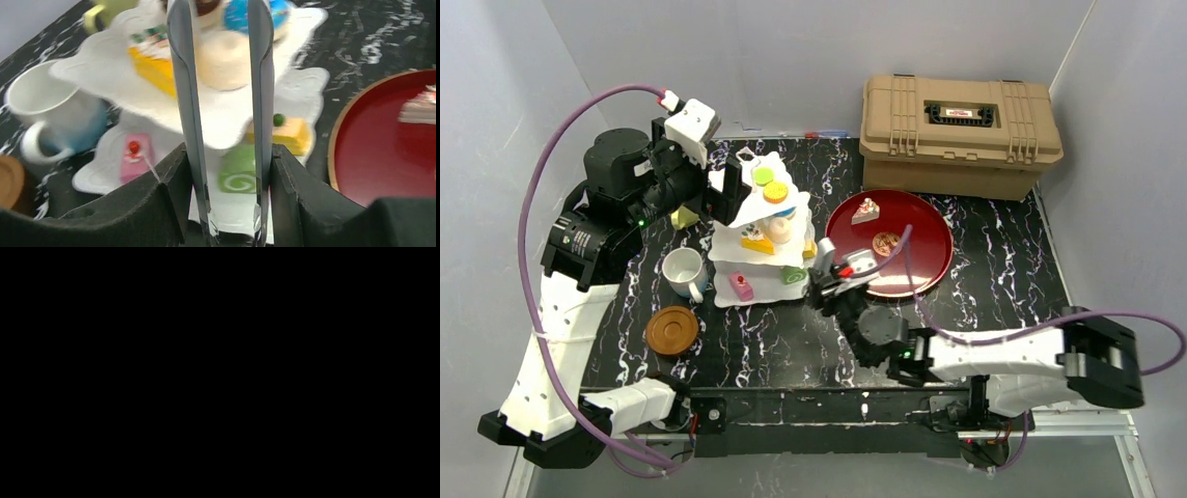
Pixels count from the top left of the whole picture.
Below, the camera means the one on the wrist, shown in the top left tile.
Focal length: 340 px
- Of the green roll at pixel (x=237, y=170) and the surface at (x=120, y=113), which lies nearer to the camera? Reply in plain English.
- The green roll at pixel (x=237, y=170) is the nearer one.
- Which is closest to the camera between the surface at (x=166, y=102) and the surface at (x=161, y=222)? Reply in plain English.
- The surface at (x=161, y=222) is in front.
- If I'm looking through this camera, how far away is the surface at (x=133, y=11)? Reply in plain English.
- I'd estimate 37.2 cm.
